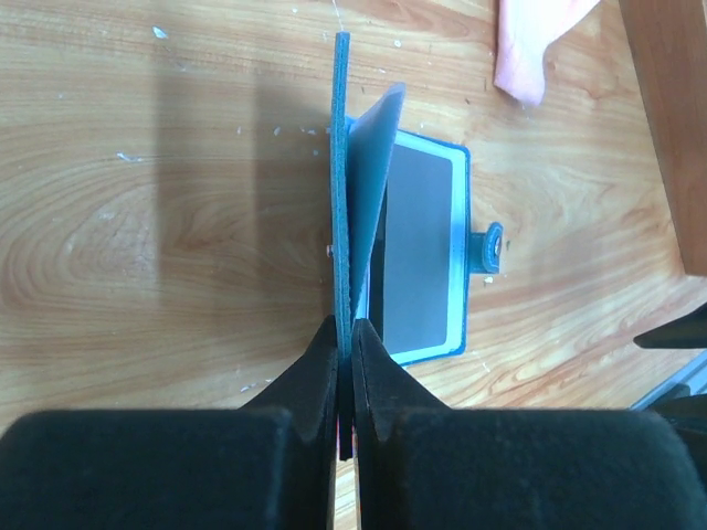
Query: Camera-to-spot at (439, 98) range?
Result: approx. 22.8 cm
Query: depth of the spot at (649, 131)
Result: approx. 39.4 cm
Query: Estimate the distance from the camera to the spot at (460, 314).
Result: approx. 22.9 cm
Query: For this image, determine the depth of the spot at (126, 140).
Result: approx. 14.2 cm
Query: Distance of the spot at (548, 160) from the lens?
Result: approx. 29.4 cm
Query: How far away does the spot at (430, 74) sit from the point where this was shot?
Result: approx. 22.3 cm
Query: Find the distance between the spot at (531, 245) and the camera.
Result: approx. 28.7 cm
